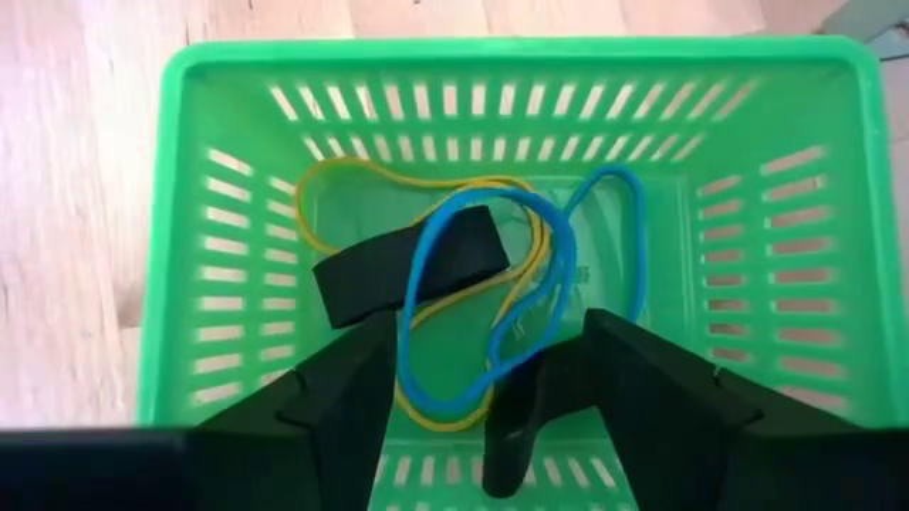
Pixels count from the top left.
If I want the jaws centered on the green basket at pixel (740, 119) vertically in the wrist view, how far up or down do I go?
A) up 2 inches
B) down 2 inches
A

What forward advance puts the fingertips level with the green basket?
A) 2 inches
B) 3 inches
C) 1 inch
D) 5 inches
C

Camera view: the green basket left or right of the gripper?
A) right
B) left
A

